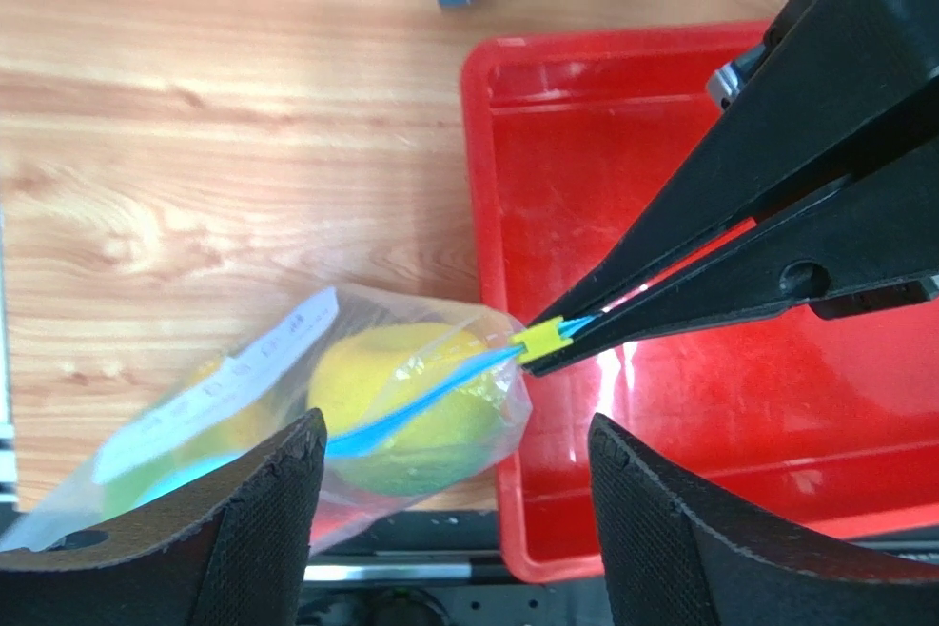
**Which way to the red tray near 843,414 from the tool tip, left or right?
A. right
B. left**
A.

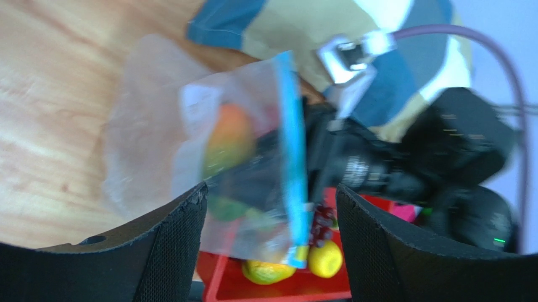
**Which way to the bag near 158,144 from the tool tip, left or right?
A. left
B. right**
A.

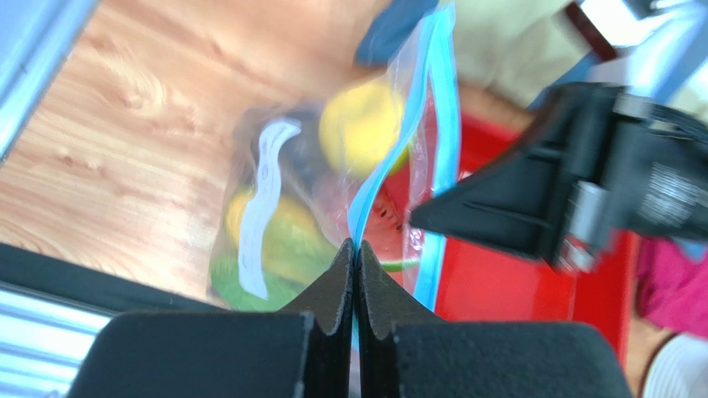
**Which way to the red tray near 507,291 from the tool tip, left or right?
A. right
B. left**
A.

